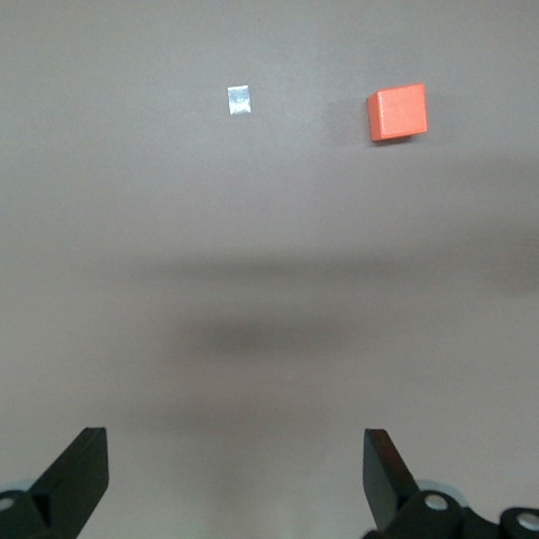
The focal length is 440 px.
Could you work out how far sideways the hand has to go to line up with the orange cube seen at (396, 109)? Right: 15 centimeters
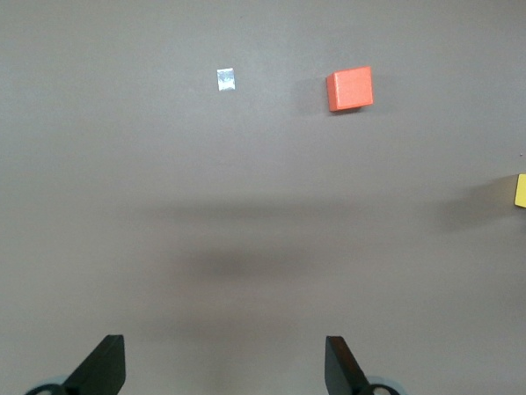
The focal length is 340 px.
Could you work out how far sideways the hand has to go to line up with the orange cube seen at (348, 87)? Right: 15 centimeters
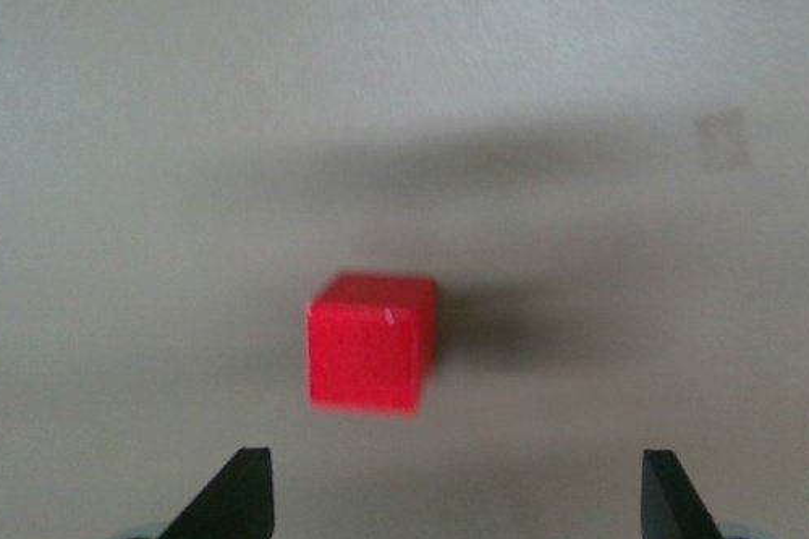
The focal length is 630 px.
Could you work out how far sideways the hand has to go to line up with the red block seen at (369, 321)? Left: 5 centimeters
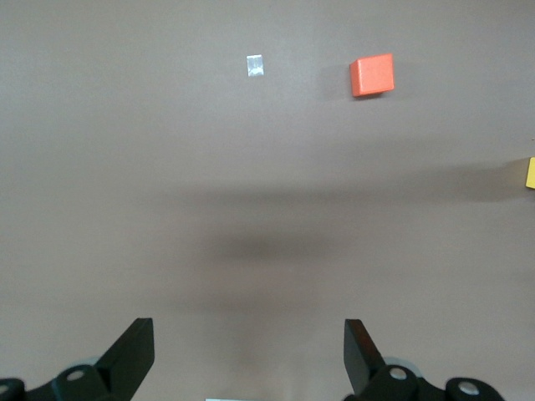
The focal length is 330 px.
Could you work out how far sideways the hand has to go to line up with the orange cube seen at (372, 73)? Right: 16 centimeters
